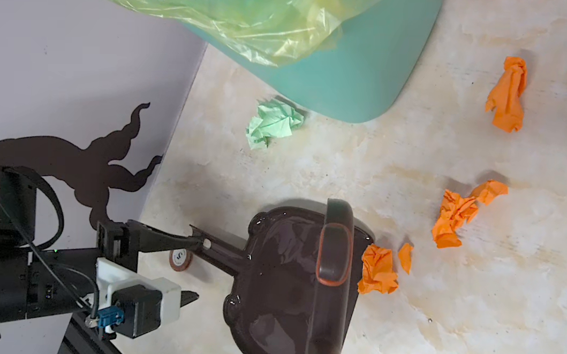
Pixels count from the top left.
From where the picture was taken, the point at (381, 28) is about 27.9 cm away.
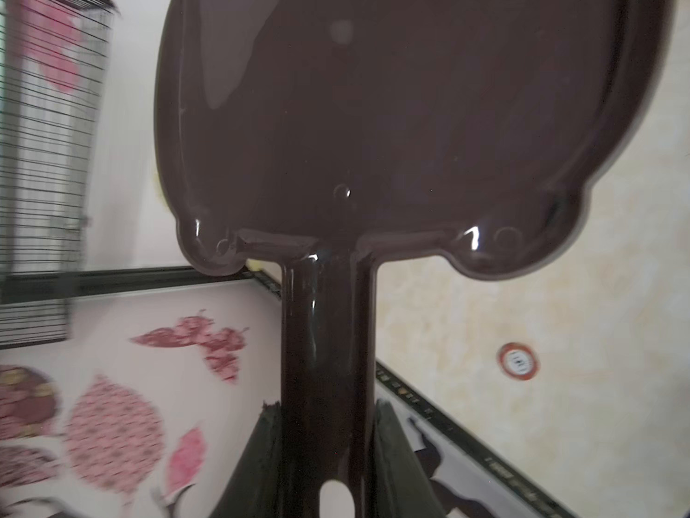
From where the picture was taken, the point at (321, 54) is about 9.4 cm away.
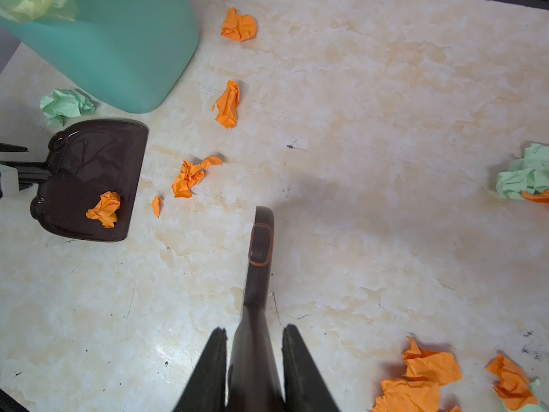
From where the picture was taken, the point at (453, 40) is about 35.9 cm away.
